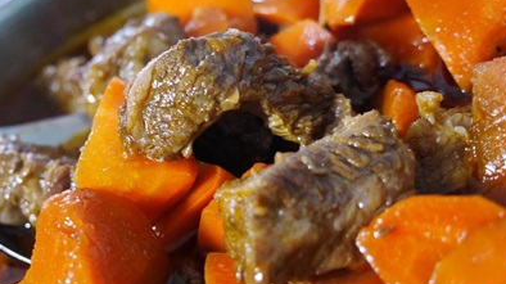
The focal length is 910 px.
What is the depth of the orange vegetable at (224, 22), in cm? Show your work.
Endpoints: (183, 25), (256, 21)
True size: about 2.5 cm
Apparent size = sqrt((256 - 183)^2 + (25 - 21)^2) = 73 px
Distance = focal length * true size / apparent size = 910 * 2.5 / 73 = 31.2 cm
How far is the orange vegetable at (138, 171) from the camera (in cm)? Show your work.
Endpoints: (90, 128), (197, 174)
True size: about 3.3 cm
Apparent size = sqrt((197 - 90)^2 + (174 - 128)^2) = 116 px
Distance = focal length * true size / apparent size = 910 * 3.3 / 116 = 25.9 cm
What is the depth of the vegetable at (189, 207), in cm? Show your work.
Endpoints: (219, 166), (164, 244)
True size: about 2.8 cm
Apparent size = sqrt((219 - 164)^2 + (244 - 166)^2) = 95 px
Distance = focal length * true size / apparent size = 910 * 2.8 / 95 = 26.8 cm
